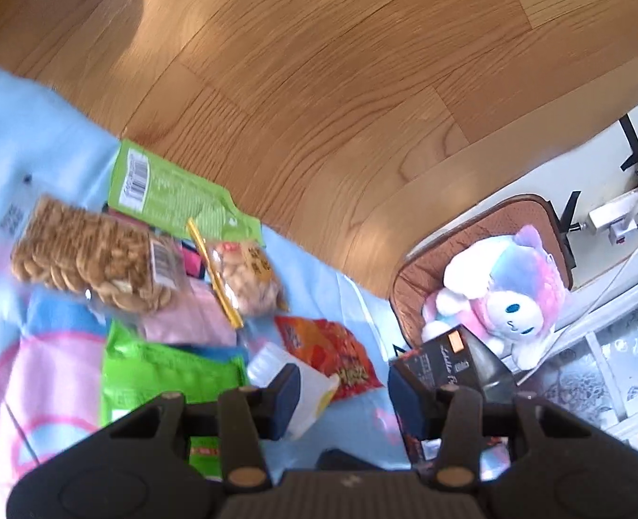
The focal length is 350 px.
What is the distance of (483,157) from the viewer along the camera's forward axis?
13.37 inches

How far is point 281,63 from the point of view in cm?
25.5

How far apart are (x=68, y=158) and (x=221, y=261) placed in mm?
117

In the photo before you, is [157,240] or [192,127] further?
[192,127]

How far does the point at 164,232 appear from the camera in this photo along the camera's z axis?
0.202 meters

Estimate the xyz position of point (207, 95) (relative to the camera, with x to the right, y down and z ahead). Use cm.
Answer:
(-9.2, -13.3, 25.2)

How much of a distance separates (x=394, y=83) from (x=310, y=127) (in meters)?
0.084

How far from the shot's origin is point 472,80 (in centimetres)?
27.1

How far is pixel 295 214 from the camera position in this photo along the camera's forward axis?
1.079 ft

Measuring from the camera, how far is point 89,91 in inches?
7.53

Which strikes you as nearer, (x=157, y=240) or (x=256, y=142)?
(x=157, y=240)

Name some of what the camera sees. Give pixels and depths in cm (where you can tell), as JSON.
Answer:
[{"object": "white cup", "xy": [311, 395]}, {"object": "pink plush", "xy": [507, 291], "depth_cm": 34.9}, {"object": "red bag", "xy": [333, 357], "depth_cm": 24.6}, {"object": "wood floor", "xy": [342, 83], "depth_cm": 27.5}, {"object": "blue blanket", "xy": [21, 121]}, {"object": "green pouch", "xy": [172, 192], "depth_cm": 21.8}]

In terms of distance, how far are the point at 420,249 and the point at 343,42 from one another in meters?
0.273

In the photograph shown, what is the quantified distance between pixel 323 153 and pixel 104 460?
306 mm

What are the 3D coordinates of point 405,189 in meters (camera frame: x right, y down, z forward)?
(0.093, -0.077, 0.370)

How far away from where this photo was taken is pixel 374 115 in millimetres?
300

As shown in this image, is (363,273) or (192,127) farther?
(363,273)

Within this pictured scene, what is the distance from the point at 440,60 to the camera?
25.7cm
